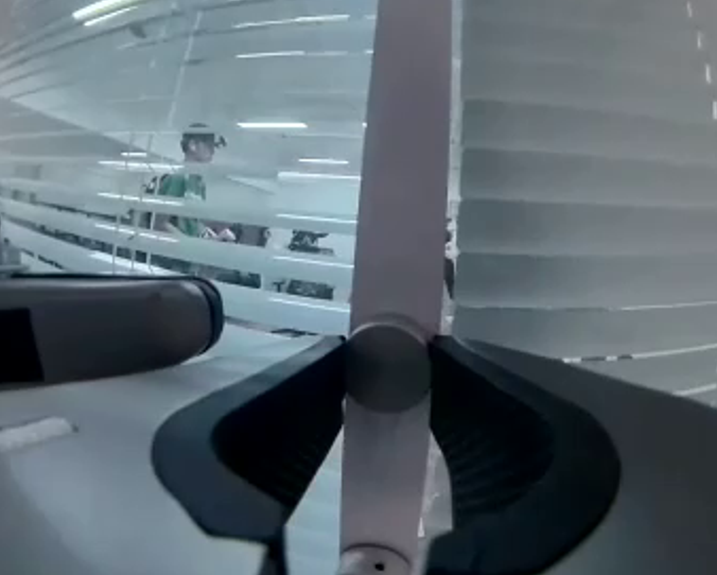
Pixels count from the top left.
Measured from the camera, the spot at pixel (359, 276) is 11.6 centimeters away.
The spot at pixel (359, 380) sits 11.4 centimeters from the camera.
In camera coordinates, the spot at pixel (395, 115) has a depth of 10.2 centimeters.
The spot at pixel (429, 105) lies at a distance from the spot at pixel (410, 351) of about 8.6 centimeters.
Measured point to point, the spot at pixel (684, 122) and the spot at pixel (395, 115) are 18.1 centimeters apart.
